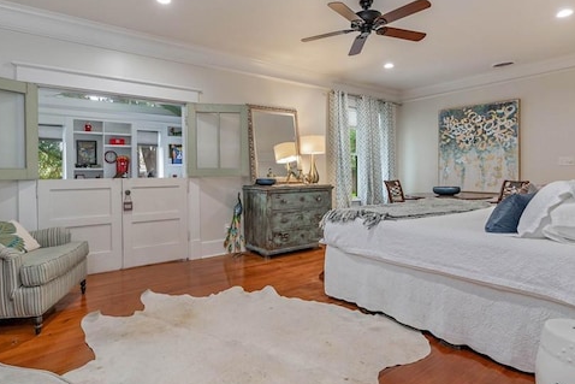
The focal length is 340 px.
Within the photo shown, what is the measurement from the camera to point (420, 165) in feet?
21.3

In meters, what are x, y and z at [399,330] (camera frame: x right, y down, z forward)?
(0.75, 0.93, 2.43)

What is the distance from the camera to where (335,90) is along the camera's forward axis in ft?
18.4

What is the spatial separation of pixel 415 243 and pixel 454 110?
435 centimetres

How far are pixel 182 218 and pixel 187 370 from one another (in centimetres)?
249

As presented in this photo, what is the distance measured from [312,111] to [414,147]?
7.63ft

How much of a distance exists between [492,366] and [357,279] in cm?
101

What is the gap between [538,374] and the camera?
1632mm

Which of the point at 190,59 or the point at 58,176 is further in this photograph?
the point at 58,176

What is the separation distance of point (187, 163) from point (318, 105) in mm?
2415

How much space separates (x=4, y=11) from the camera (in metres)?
2.84

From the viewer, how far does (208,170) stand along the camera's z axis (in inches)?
166

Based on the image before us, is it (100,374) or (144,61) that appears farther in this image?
(144,61)

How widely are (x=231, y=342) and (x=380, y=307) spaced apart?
1.16 meters

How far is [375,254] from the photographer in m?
2.67

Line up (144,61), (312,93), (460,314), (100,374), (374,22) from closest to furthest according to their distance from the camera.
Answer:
(100,374) → (460,314) → (374,22) → (144,61) → (312,93)

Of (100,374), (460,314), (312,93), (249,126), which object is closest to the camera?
(100,374)

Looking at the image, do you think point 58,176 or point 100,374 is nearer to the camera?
point 100,374

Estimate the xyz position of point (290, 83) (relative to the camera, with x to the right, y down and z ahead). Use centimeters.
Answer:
(3, -162, 507)

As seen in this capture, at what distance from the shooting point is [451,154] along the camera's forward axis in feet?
19.6

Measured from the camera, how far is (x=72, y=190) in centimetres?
341

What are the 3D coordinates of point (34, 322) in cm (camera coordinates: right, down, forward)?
(-176, 90, 229)

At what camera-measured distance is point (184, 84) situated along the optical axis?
405 centimetres
